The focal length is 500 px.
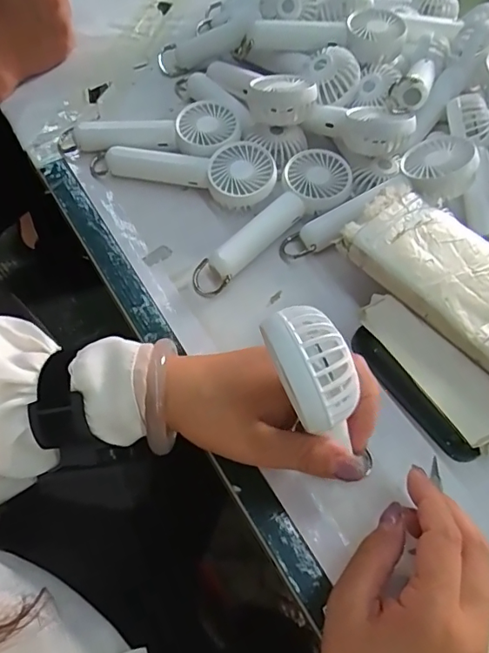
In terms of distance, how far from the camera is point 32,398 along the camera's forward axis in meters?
0.290

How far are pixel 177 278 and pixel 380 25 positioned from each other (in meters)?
0.313

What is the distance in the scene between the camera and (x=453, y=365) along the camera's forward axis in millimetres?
349

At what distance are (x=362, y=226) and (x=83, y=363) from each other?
216 millimetres

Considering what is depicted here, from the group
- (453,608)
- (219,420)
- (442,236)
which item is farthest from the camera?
(442,236)

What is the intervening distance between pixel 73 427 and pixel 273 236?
0.700ft

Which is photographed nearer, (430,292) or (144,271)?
(430,292)

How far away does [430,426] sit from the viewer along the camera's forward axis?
0.340 meters

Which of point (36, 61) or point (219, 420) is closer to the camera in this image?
point (219, 420)

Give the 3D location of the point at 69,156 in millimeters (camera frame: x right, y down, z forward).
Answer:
(-161, -156, 455)

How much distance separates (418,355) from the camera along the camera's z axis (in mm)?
342

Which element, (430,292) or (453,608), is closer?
(453,608)

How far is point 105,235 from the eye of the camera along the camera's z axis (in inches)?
16.24

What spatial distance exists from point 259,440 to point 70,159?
0.330 meters

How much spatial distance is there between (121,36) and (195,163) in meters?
0.238

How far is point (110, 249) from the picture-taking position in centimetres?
40.4

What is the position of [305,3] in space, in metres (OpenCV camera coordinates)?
(0.059, -0.311, 0.480)

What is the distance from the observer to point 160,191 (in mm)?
447

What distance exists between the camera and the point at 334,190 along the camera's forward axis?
415 mm

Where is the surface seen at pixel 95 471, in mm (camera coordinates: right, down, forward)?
(-92, 89, 303)

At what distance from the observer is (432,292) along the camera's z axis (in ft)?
1.107

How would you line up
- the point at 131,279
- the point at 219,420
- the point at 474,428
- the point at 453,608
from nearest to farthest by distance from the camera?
the point at 453,608
the point at 219,420
the point at 474,428
the point at 131,279

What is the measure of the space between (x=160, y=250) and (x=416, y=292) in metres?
0.204
